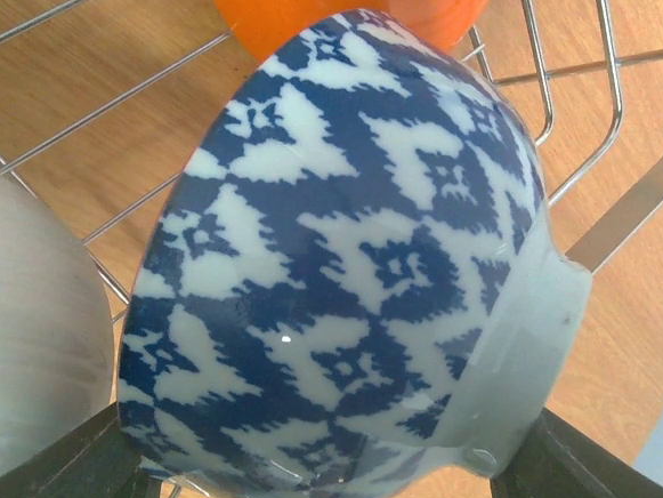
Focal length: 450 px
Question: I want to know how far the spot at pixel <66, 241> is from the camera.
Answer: Maybe 10.6 cm.

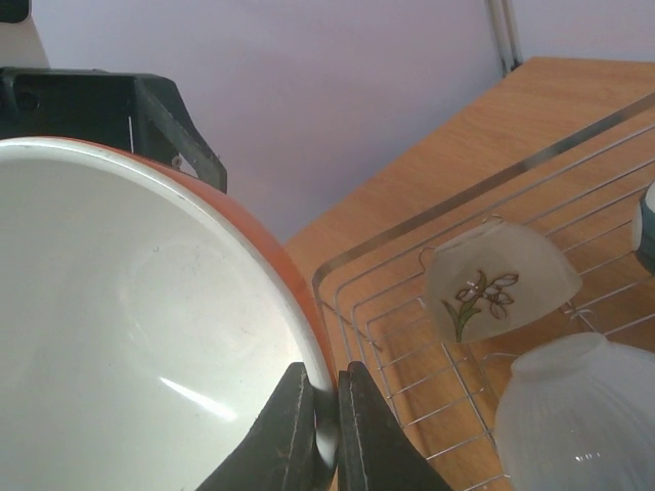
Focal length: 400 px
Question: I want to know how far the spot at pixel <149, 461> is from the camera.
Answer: Maybe 12.6 cm.

